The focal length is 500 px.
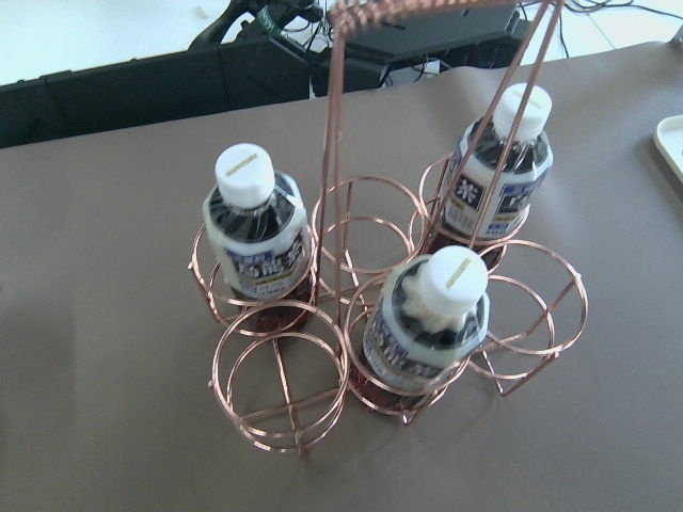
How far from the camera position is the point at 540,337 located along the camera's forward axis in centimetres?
45.3

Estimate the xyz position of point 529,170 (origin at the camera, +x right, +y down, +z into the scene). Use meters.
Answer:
(0.122, -0.058, 0.322)

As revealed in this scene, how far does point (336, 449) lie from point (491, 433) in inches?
5.05

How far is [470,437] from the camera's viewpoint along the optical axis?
16.03 inches

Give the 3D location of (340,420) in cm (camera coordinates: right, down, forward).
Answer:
(-0.1, 13.4, 41.1)

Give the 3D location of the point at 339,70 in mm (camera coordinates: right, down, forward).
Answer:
(-1, -71, 187)

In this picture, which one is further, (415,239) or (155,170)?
(155,170)

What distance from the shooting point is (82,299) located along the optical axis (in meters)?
0.456

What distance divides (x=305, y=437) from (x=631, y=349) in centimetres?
30.2

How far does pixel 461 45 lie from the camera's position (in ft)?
2.016

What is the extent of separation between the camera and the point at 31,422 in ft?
1.315

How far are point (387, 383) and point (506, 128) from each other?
177 millimetres

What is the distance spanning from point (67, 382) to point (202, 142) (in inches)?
11.01

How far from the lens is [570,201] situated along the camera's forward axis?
53.0 centimetres

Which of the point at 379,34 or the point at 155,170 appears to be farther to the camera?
the point at 379,34

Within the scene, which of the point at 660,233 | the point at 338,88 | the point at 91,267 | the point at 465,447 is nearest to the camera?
the point at 338,88

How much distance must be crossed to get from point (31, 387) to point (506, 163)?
41.4 cm

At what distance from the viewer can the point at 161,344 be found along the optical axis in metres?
0.437

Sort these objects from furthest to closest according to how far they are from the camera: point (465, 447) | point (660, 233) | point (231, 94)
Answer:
point (231, 94), point (660, 233), point (465, 447)

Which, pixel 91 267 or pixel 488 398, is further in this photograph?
pixel 91 267

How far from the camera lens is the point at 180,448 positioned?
395 mm

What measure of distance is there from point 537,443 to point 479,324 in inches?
7.93

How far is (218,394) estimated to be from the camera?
378 millimetres
